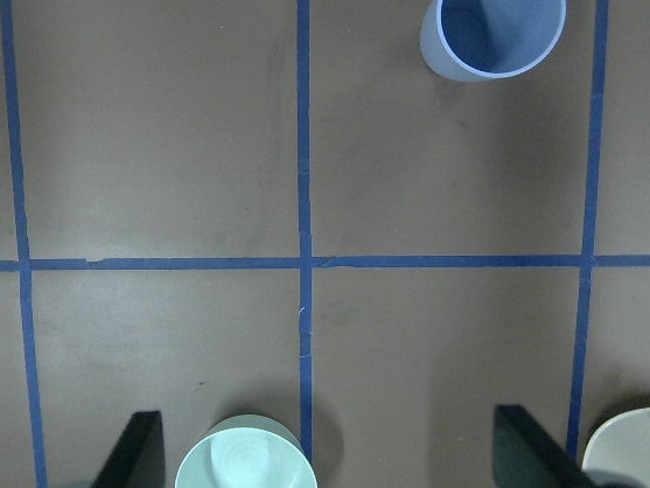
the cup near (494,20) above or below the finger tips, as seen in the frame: above
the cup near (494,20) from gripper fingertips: 36.7 centimetres
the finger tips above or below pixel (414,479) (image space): above
